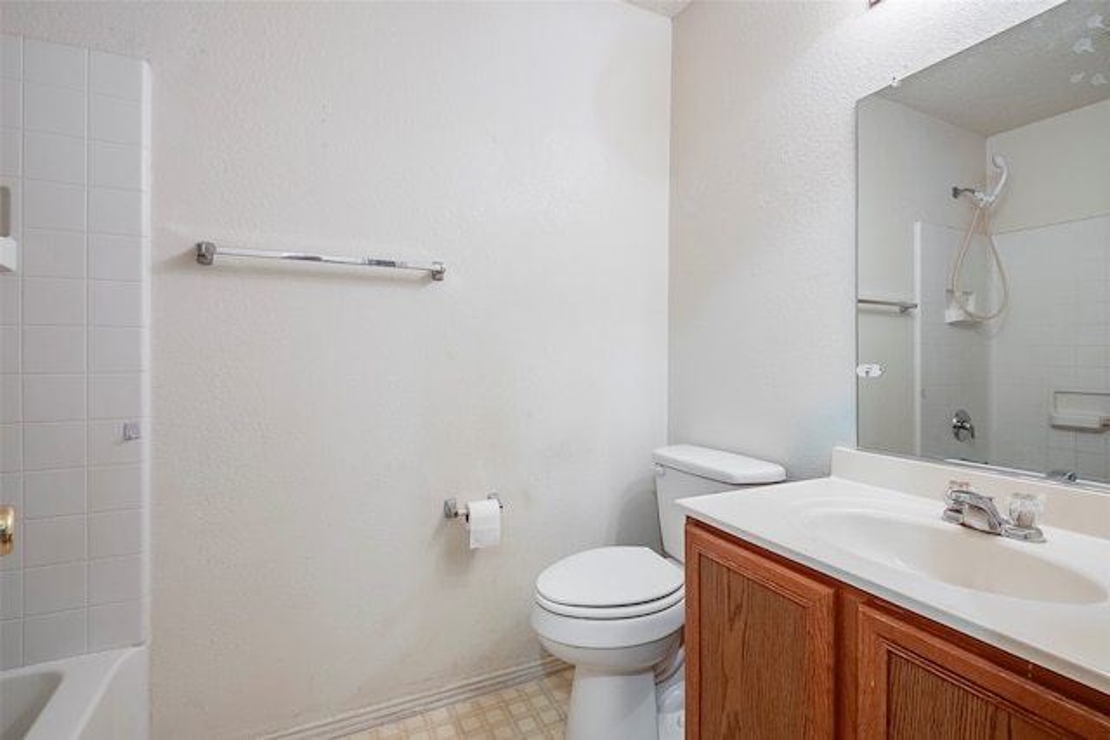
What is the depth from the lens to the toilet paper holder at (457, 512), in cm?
151.2
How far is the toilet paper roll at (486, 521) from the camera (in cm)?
147.8
